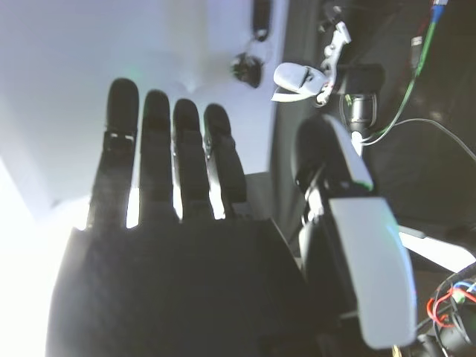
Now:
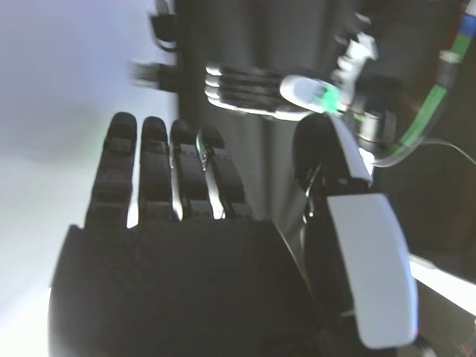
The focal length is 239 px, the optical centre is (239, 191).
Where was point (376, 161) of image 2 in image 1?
[364, 140]
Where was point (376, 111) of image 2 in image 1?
[359, 93]
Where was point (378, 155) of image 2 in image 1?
[365, 134]
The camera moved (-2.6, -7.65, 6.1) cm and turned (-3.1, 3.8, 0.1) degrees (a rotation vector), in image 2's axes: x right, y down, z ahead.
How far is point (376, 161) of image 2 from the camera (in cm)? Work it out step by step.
Same point in image 1: (364, 140)
Lens distortion: small
Without the rotation = (364, 140) rotated by (3.1, -3.8, -0.1) degrees = (346, 128)
Shift in y = 128 - 161 = -33 px
Pixels from centre = 128 - 191 = -63 px
Depth = (focal length * move down - pixels from centre * move ahead) / shift = (239 * (-7.65) - (-63) * 6.1) / (-33) = (-1828.35 - (-384.3)) / (-33) = -1444.05 / (-33) = 43.8 cm
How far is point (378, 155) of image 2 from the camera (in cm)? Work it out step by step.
Same point in image 1: (365, 134)
Lens distortion: small
Without the rotation = (365, 134) rotated by (3.1, -3.8, -0.1) degrees = (347, 122)
Shift in y = 122 - 155 = -33 px
Pixels from centre = 122 - 191 = -69 px
Depth = (focal length * move down - pixels from centre * move ahead) / shift = (239 * (-7.65) - (-69) * 6.1) / (-33) = (-1828.35 - (-420.9)) / (-33) = -1407.45 / (-33) = 42.6 cm
